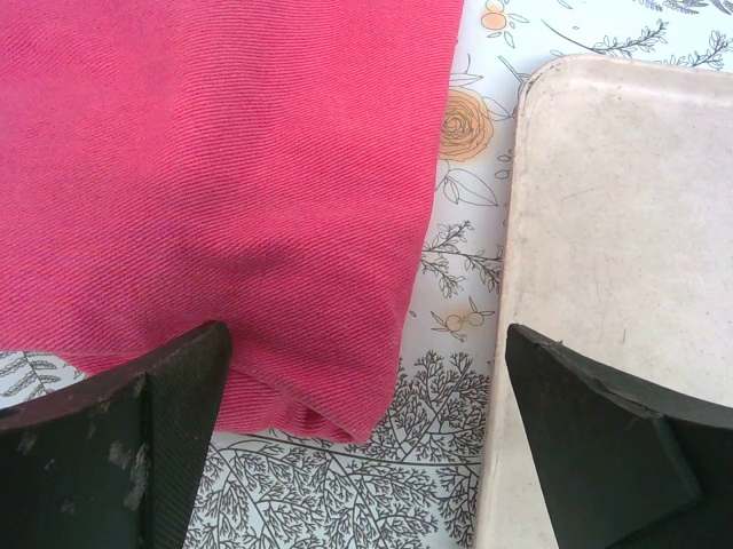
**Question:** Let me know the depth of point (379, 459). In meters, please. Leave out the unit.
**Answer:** 0.166

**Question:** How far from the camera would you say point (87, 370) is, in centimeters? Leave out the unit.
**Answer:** 16.3

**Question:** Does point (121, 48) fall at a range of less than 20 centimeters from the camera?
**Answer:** yes

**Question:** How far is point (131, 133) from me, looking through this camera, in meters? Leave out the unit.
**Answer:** 0.143

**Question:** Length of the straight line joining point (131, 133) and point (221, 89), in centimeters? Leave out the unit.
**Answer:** 3.3

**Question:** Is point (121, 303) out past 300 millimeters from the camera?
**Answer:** no

